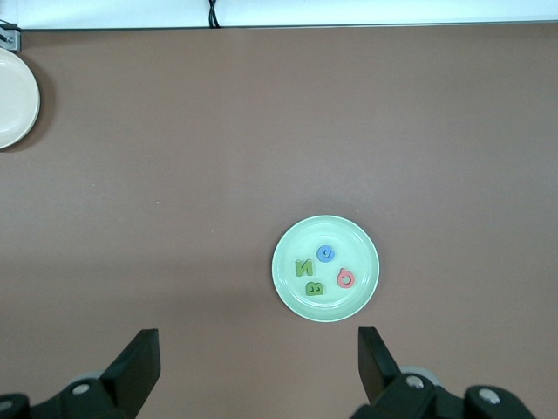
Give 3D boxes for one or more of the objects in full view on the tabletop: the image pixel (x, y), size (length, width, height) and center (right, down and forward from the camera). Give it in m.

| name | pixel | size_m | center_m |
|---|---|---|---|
| green plate | [325, 268] | [0.195, 0.192, 0.019] | [0.088, 0.111, 0.640] |

